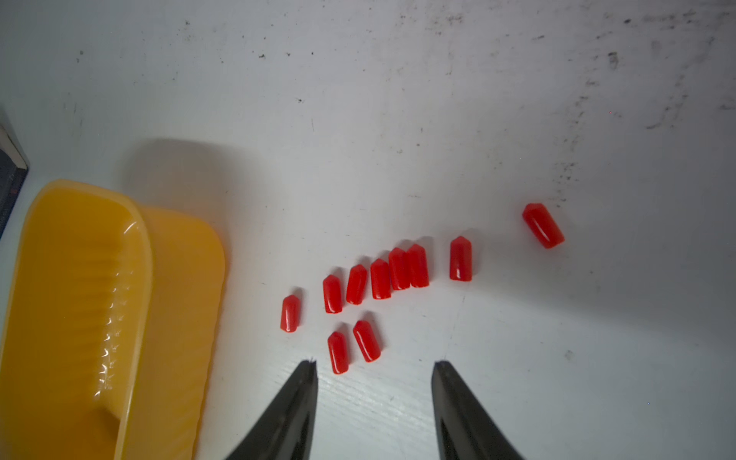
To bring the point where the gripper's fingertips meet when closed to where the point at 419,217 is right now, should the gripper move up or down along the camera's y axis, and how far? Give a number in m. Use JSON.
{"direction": "up", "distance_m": 0.057}

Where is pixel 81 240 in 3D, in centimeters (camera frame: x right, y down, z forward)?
(-25.0, 0.9, 22.3)

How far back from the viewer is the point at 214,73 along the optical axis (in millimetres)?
234

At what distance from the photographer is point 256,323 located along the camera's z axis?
202 mm

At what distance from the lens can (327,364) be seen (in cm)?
18.1

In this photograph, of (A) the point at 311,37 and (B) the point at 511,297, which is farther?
(A) the point at 311,37

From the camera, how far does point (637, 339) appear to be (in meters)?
0.129

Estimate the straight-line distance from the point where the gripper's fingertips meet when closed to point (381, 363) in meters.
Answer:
0.081

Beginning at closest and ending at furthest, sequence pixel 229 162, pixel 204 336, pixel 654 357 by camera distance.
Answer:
pixel 654 357 → pixel 204 336 → pixel 229 162

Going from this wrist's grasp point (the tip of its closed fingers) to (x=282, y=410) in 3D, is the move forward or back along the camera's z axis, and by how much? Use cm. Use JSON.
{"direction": "back", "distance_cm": 2.5}

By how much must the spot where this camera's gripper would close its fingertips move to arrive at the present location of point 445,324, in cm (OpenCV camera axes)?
(4.6, 0.4, 6.2)

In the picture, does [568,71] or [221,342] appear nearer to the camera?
[568,71]

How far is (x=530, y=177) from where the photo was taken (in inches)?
5.84

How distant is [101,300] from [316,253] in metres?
0.228

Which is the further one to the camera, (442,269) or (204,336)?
(204,336)

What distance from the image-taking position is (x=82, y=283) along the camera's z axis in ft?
0.756

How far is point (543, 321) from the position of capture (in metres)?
0.142

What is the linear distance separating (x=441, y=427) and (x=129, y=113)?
1.230 feet

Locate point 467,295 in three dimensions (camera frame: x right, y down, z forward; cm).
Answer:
(5.9, 3.7, 15.5)

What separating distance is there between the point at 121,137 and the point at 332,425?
1.099 ft

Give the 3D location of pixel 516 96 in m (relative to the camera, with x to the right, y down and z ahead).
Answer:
(0.088, -0.073, 0.153)

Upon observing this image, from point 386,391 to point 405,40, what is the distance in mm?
220

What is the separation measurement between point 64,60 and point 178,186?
0.867ft

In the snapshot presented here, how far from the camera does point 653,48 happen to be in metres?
0.134

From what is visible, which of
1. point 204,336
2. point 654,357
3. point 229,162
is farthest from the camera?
point 229,162

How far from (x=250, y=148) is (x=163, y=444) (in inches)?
8.24

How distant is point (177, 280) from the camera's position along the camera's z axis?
0.168 m
